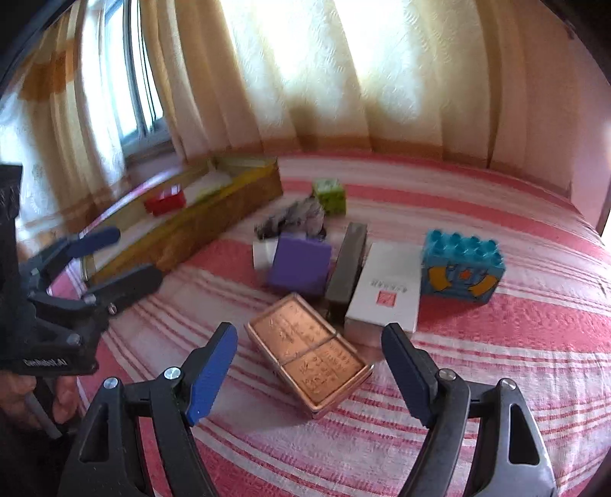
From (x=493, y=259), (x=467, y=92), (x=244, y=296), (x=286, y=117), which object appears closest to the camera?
(x=493, y=259)

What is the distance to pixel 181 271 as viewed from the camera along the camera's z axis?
218mm

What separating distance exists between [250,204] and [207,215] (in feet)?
0.205

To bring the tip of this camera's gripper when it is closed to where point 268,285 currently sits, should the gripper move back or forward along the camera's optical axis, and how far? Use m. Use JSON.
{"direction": "forward", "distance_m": 0.061}

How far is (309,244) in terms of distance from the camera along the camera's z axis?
162 mm

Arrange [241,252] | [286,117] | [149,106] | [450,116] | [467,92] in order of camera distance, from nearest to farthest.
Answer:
1. [241,252]
2. [467,92]
3. [450,116]
4. [286,117]
5. [149,106]

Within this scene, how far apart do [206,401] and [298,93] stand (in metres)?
0.552

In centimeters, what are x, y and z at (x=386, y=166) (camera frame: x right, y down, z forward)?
(14.0, -17.3, 37.7)

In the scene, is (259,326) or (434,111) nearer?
(259,326)

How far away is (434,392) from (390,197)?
0.878ft

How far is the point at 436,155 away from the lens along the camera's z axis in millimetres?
389

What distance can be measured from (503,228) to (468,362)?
0.652ft

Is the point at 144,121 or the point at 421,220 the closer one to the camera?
the point at 421,220

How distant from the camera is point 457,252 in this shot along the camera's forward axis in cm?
13.7

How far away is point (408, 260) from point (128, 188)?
1.135m

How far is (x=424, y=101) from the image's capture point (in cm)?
31.8

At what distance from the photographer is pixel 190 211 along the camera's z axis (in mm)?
217

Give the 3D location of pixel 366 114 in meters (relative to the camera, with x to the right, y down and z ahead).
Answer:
(0.118, -0.302, 0.398)

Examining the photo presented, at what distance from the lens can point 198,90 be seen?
1.384 ft

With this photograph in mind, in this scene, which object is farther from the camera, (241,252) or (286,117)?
(286,117)

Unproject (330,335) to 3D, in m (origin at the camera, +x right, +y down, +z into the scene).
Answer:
(0.013, 0.041, 0.130)

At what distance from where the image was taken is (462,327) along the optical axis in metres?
0.135

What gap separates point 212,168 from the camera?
0.402m

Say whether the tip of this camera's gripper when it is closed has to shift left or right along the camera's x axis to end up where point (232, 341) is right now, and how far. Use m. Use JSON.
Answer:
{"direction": "left", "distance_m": 0.037}

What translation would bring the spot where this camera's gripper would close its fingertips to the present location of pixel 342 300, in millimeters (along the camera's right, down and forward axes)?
(19, -14, 9)

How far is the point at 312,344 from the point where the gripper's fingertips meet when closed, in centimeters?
1.0

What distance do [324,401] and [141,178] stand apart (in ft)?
3.642
